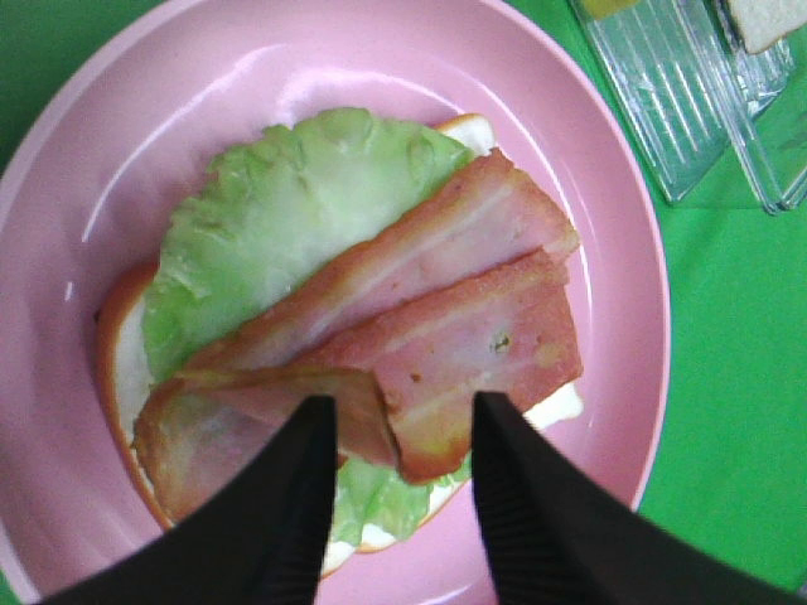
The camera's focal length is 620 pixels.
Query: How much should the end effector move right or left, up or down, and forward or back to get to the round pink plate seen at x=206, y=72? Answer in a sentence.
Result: 0.048 metres left, 0.064 metres up and 0.065 metres forward to get there.
